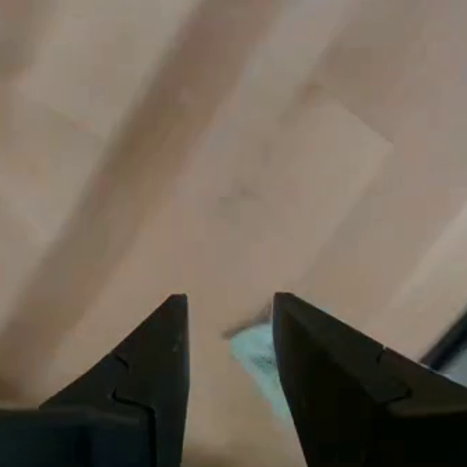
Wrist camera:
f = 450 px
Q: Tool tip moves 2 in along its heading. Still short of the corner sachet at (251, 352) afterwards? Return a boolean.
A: True
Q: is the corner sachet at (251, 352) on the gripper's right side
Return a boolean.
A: True
